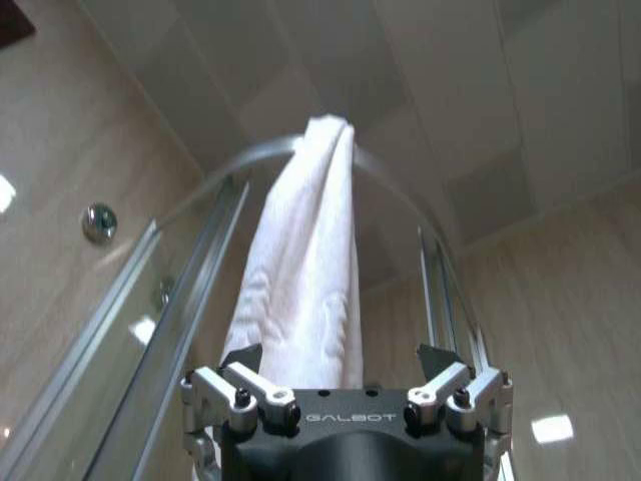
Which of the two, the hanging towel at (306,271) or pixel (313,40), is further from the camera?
pixel (313,40)
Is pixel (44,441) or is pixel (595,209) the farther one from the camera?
pixel (595,209)
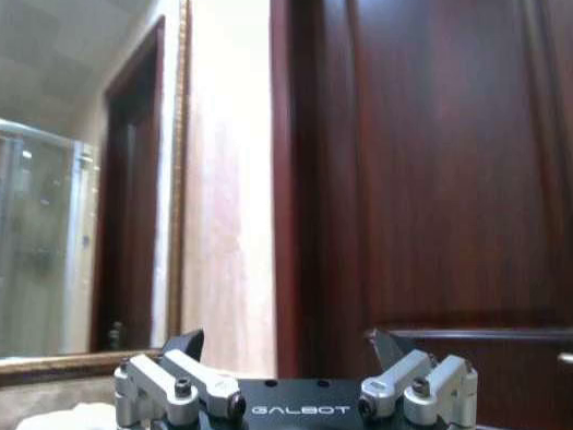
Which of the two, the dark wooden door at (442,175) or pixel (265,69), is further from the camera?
pixel (265,69)
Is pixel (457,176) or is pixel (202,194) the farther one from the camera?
pixel (202,194)
